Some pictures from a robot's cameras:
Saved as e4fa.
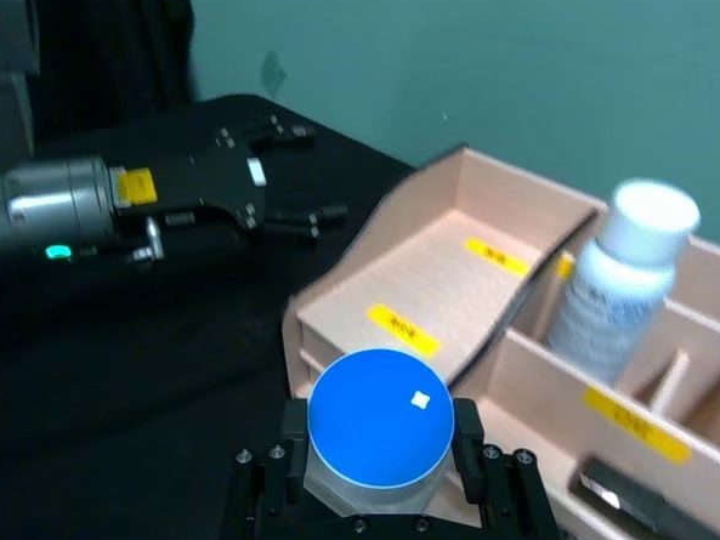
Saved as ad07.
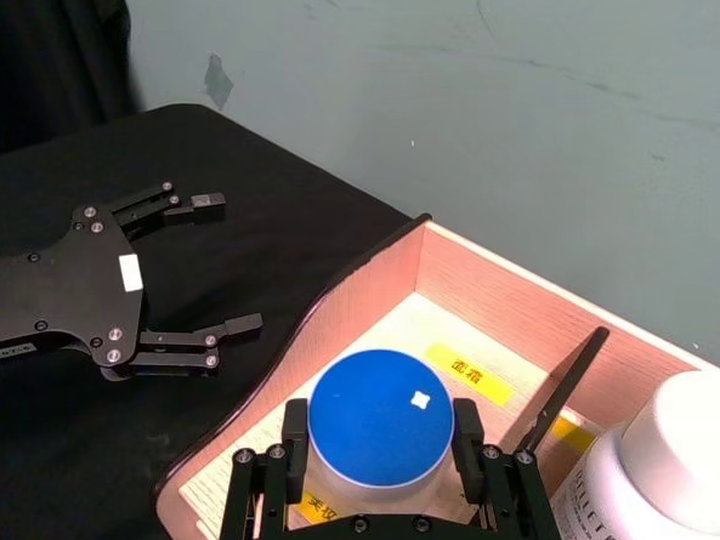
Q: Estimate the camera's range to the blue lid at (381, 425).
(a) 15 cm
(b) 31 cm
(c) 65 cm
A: (a) 15 cm
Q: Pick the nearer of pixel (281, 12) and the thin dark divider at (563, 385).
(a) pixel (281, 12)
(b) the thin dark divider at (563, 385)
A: (b) the thin dark divider at (563, 385)
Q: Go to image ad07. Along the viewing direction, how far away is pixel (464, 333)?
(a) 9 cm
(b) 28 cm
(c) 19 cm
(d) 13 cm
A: (b) 28 cm
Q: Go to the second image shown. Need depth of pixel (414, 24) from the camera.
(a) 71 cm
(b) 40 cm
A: (b) 40 cm
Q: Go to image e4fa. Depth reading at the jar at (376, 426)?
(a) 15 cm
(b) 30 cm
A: (a) 15 cm
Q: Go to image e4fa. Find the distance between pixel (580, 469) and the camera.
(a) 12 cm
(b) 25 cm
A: (b) 25 cm
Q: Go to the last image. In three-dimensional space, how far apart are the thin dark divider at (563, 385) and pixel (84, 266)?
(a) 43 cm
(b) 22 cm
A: (b) 22 cm
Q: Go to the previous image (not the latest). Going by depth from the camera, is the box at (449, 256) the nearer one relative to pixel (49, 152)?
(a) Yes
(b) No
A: (a) Yes
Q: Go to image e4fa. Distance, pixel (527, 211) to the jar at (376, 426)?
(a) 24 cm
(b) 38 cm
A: (a) 24 cm
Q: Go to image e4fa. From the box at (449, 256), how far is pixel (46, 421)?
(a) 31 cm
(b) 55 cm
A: (a) 31 cm
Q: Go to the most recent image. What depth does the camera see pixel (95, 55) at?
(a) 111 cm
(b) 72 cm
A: (b) 72 cm
